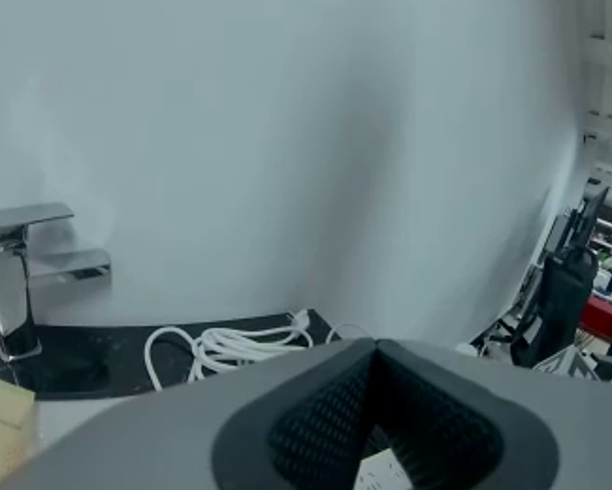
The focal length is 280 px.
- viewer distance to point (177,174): 0.51m
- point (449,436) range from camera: 0.07m
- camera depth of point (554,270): 1.74m
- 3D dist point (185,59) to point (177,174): 0.20m
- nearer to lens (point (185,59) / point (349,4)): Point (185,59)
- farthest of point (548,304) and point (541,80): Point (548,304)
